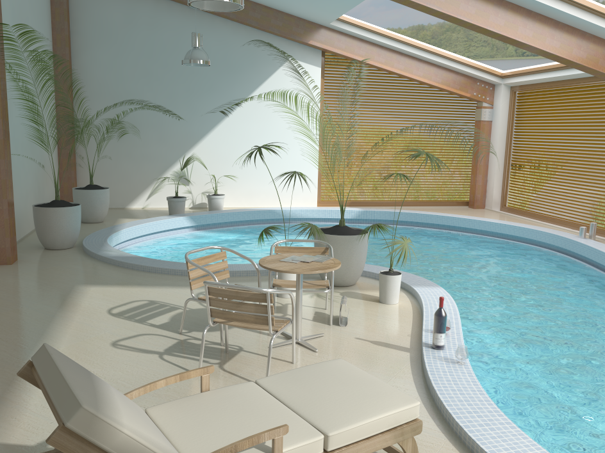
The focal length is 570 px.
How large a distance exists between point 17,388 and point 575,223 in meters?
10.6

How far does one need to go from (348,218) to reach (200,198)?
3423mm

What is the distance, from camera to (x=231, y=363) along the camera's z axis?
4.47 metres

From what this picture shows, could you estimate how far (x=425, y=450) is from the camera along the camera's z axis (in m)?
3.30

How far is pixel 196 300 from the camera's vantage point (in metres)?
4.94

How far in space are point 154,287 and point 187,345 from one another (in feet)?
6.23

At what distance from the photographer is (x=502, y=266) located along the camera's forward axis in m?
9.16

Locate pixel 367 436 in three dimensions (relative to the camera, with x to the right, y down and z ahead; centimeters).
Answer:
(32, 103, 278)

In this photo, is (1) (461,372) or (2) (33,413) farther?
(1) (461,372)

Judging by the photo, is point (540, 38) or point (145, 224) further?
point (145, 224)

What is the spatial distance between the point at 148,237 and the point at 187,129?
10.4ft

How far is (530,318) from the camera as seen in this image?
6.57m

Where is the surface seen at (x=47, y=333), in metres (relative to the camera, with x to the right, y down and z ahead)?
(-2.25, 0.94, 5.02)

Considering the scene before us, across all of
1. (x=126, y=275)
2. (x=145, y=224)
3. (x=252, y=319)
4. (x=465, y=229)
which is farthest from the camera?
(x=465, y=229)

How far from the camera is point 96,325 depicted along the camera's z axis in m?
5.26

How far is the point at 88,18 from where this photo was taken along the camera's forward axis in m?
12.0

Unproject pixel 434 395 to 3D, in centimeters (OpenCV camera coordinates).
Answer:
(91, 116, 389)

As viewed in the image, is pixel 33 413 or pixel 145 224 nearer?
pixel 33 413

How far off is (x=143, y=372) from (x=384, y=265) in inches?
213

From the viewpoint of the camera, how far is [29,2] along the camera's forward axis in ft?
32.3

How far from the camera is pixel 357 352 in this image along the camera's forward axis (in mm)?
4757

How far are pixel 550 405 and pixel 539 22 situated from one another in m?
6.21

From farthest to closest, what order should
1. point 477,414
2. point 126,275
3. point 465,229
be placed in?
point 465,229
point 126,275
point 477,414
